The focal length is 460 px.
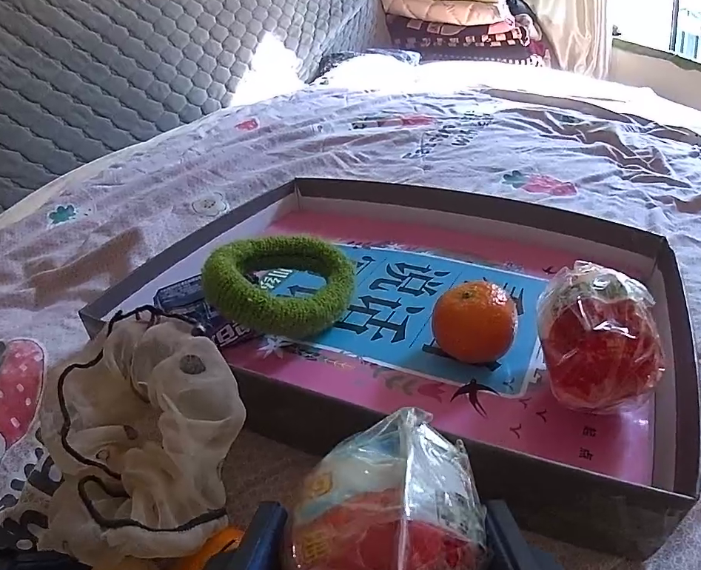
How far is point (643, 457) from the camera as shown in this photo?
0.458ft

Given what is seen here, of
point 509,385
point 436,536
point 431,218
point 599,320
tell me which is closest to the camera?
point 436,536

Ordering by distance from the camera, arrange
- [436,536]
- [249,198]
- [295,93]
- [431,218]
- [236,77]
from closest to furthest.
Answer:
[436,536] < [431,218] < [249,198] < [295,93] < [236,77]

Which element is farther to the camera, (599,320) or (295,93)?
(295,93)

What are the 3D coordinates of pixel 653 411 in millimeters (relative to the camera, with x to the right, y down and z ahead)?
(131, 48, 159)

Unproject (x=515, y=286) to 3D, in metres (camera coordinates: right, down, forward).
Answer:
(0.097, -0.002, 0.260)

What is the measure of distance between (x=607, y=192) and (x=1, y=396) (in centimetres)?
53.7

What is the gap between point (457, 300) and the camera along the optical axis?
0.648 ft

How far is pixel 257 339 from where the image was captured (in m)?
0.235

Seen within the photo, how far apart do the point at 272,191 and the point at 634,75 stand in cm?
265.1

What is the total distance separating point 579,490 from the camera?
4.40 inches

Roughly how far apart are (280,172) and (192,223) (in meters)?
0.114

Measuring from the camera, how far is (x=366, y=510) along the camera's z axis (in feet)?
0.278

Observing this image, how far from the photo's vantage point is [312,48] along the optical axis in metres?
1.282

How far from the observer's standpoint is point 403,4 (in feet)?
5.421

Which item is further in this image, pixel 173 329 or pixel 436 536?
pixel 173 329

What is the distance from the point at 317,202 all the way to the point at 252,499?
27.9 centimetres

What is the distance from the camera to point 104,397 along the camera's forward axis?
0.497ft

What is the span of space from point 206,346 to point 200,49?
102.0 cm

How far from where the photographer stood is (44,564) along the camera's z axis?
0.109 m

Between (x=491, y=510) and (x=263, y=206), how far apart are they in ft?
1.035

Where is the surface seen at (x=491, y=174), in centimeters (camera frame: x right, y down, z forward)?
(14.0, -11.9, 44.4)

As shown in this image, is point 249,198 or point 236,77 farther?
point 236,77
